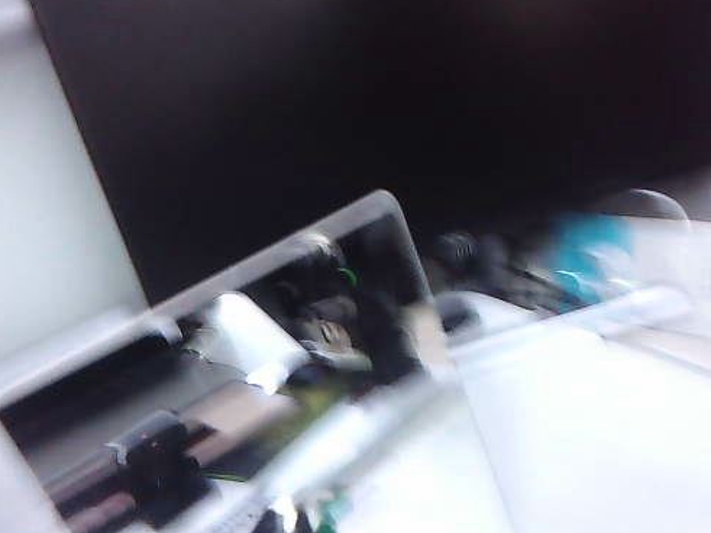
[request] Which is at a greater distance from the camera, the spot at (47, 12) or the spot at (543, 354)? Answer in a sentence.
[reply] Of the spot at (47, 12) and the spot at (543, 354), the one farther from the camera is the spot at (543, 354).
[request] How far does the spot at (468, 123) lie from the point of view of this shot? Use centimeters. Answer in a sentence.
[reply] From where the picture was taken, the spot at (468, 123) is about 56.2cm away.
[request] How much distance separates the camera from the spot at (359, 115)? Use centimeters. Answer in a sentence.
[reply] Relative to the camera, the spot at (359, 115) sits at a depth of 54.2cm.
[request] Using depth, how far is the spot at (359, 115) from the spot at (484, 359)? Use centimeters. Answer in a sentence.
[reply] Going straight from the spot at (359, 115) to the spot at (484, 359) covers 23.6cm.
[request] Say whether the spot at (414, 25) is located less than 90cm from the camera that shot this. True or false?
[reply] true
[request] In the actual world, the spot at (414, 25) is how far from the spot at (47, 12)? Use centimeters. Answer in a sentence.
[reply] The actual distance between the spot at (414, 25) and the spot at (47, 12) is close to 27.6cm.
